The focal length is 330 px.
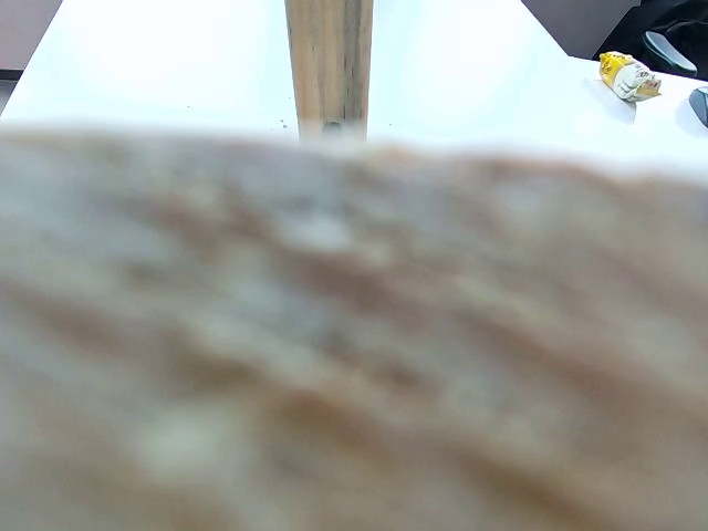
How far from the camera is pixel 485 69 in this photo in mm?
448

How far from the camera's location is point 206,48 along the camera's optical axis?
388 mm

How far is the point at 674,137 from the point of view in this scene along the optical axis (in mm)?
434

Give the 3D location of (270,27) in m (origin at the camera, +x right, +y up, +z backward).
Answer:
(-0.091, 0.329, -0.428)

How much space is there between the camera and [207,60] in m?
0.378

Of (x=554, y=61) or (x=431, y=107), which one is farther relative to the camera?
(x=554, y=61)

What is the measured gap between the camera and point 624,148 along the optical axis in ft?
1.328

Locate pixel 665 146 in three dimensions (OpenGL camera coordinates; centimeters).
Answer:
(40.9, 17.6, -42.1)

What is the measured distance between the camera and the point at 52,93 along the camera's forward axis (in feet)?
1.054

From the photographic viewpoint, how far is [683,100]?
488 mm

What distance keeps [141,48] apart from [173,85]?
0.255 ft

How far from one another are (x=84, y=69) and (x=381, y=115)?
12.33 inches

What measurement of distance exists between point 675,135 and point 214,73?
585mm

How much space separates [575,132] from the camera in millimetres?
408

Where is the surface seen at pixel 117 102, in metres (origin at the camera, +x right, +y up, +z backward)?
(-0.218, 0.179, -0.327)

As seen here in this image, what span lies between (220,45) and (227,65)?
0.133 feet

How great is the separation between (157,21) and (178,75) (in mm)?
114

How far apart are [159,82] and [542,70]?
1.610 feet

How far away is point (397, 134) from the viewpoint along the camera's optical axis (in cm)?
35.7
